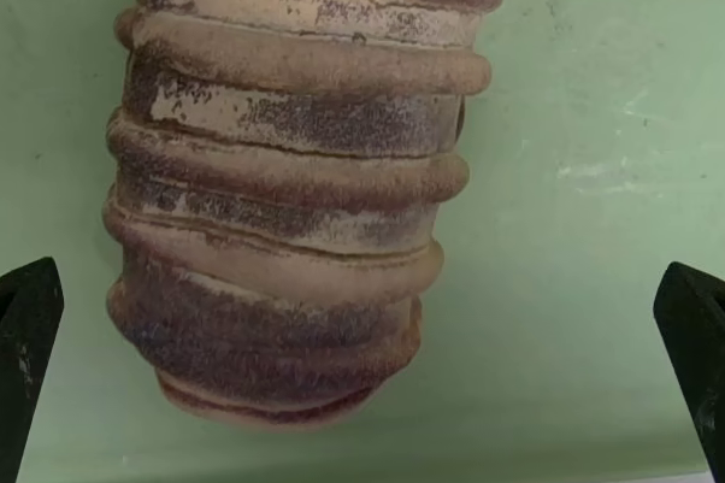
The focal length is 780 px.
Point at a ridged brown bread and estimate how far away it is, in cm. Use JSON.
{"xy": [288, 174], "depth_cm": 13.1}
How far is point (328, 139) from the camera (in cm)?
13.1
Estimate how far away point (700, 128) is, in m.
0.168
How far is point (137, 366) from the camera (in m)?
0.197
